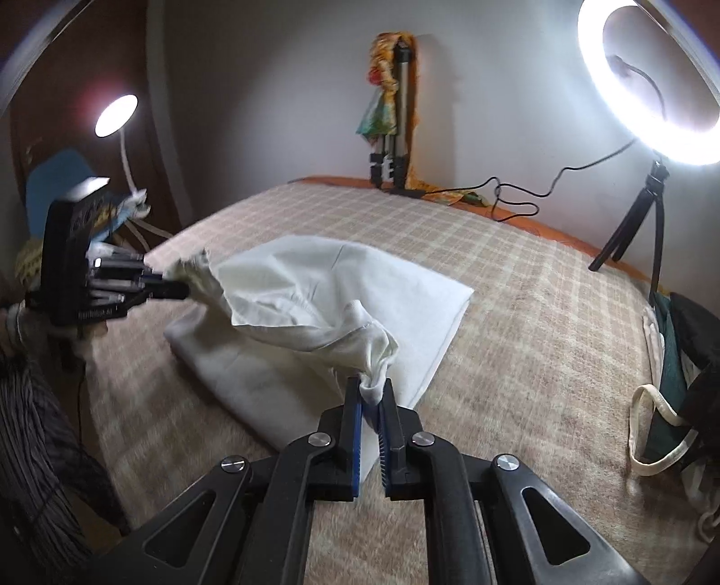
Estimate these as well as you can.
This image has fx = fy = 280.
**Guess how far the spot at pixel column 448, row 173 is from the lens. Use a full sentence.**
The spot at pixel column 448, row 173 has a depth from the camera of 20 in.

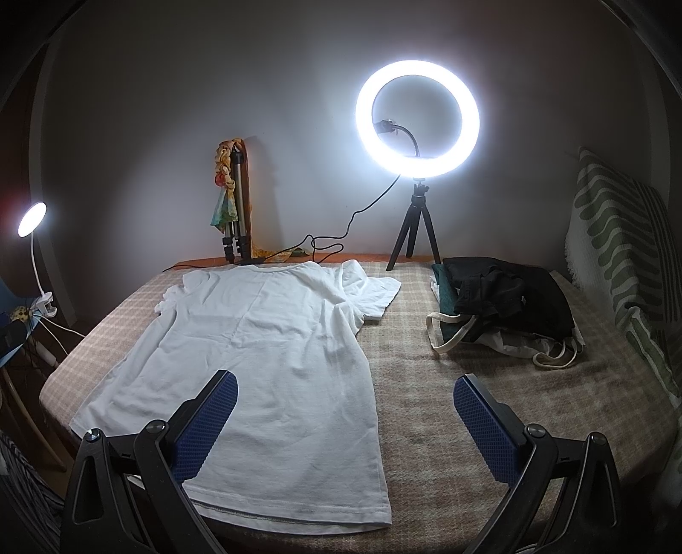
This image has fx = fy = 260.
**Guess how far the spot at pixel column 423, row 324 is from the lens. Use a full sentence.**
The spot at pixel column 423, row 324 has a depth from the camera of 16 in.

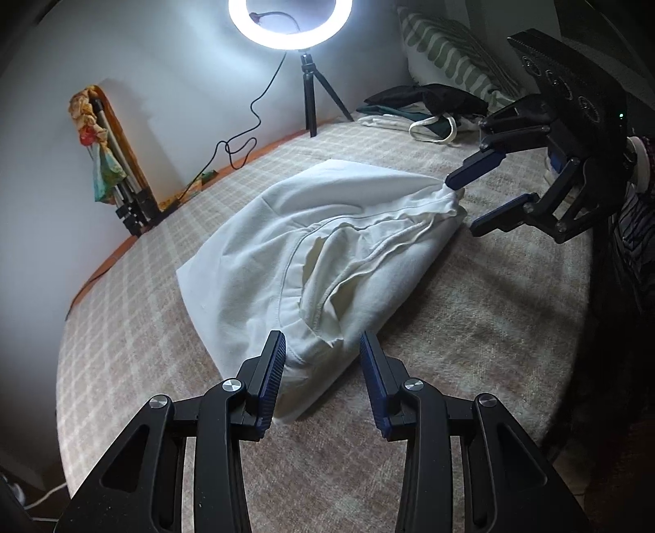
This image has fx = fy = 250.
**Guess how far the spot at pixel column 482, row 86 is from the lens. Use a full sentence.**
The spot at pixel column 482, row 86 has a depth from the camera of 21 in.

